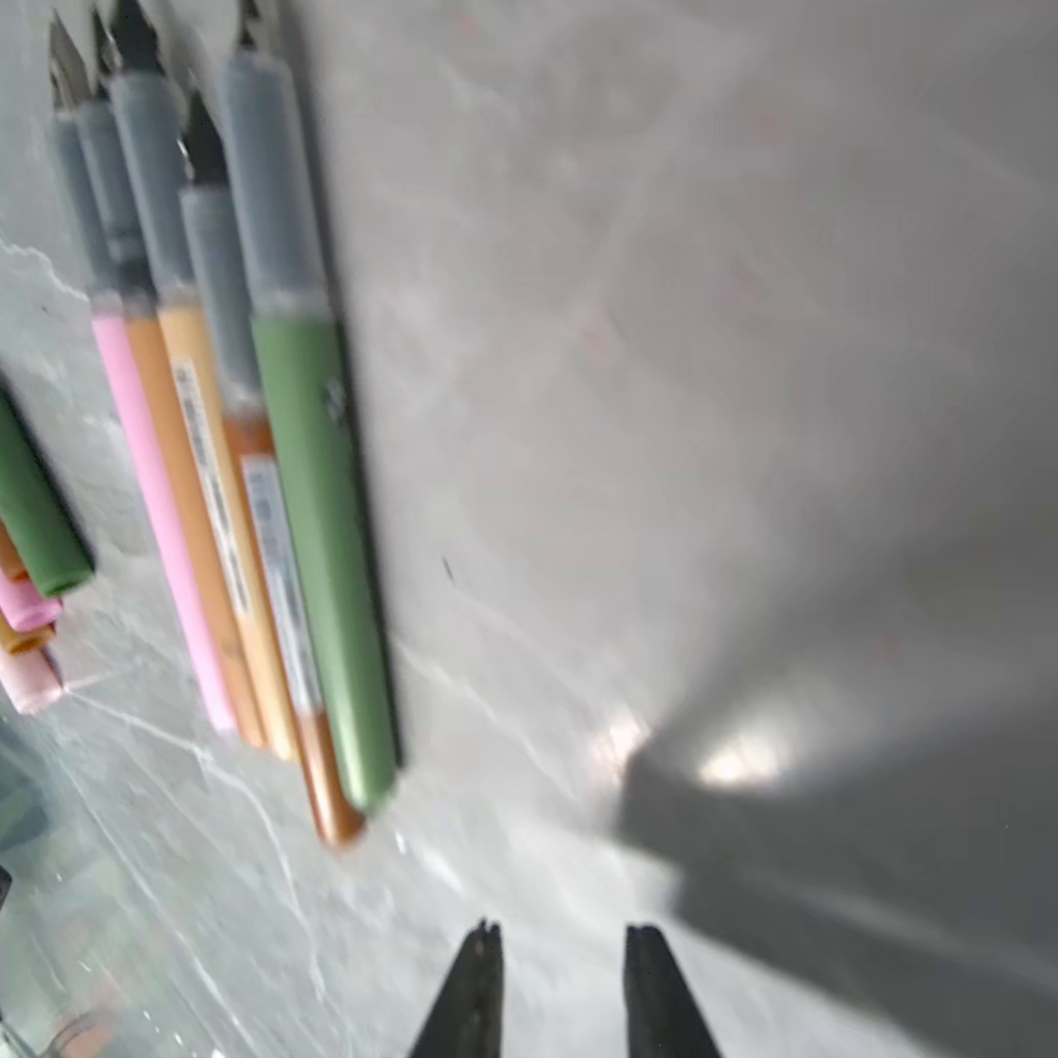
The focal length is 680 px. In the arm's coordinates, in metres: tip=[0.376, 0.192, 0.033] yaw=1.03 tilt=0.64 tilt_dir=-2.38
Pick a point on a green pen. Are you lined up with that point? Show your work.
Green pen: at (300, 336)
Where the gripper would land if lowered vertically: (611, 887)
Gap right in the image ≈ -0.048 m
Gap up in the image ≈ 0.077 m
Image right, in the arm's axes = (cos(yaw), sin(yaw)) = (cos(1.03), sin(1.03)) = (0.515, 0.857)
Image up, in the arm's axes = (-sin(yaw), cos(yaw)) = (-0.857, 0.515)
Move = gap right · image right + gap up · image up = -0.048 · (0.515, 0.857) + 0.077 · (-0.857, 0.515) = (-0.091, -0.001) m
Goal = tip + move = (0.376, 0.192) + (-0.091, -0.001) = (0.285, 0.191) m
Distance to move = √((-0.091)² + (-0.001)²) = 0.091 m
Lined up (within 0.02 m)? 0.091 ≥ 0.02, so no
